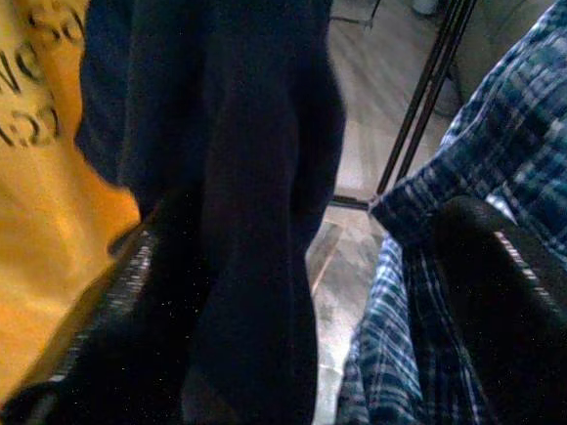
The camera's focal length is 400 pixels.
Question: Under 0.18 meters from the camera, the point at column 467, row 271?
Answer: Yes

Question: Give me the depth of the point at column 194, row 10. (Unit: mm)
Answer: 78 millimeters, roughly.

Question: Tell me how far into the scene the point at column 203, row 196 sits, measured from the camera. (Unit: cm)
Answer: 7.9 centimeters.

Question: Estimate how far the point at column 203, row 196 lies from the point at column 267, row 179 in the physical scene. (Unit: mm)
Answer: The distance is about 15 millimeters.

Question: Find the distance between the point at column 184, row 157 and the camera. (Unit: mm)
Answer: It's roughly 93 millimeters from the lens.

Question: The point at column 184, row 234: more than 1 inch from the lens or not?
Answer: Yes

